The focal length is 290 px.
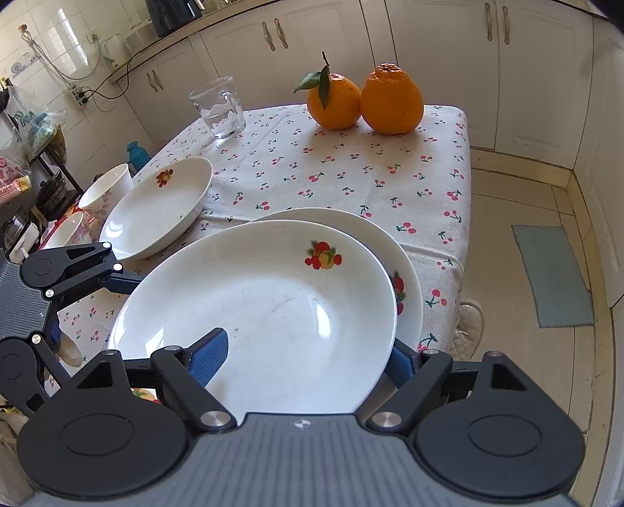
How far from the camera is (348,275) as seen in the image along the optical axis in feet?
0.51

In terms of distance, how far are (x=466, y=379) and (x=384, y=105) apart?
31.9cm

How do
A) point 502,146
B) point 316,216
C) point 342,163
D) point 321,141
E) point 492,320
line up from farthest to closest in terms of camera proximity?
point 502,146 > point 492,320 > point 321,141 > point 342,163 > point 316,216

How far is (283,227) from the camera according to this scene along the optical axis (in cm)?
17.8

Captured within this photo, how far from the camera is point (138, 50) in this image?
1175mm

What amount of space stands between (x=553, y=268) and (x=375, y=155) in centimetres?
81.8

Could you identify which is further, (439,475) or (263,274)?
(263,274)

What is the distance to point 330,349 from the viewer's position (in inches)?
5.73

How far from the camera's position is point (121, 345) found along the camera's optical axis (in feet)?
0.48

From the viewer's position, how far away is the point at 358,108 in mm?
341

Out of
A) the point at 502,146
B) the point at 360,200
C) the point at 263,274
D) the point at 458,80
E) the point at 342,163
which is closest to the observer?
the point at 263,274

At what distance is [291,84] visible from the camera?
1082 mm

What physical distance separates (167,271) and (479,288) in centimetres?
83.4

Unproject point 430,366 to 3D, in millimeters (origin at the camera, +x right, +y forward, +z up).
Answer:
(40, 82, -31)

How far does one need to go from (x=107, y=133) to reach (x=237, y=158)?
1.74 metres

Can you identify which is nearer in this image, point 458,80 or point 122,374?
point 122,374

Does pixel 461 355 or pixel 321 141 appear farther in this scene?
pixel 461 355

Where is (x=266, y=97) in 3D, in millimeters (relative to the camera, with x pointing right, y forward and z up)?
(-171, 1187, 797)

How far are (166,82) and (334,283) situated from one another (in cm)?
172.8

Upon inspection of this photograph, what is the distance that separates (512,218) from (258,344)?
105.2 centimetres

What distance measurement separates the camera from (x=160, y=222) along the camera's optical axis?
1.158 ft

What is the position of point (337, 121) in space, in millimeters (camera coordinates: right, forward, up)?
(45, 351, 195)

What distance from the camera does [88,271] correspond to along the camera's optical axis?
18.1cm
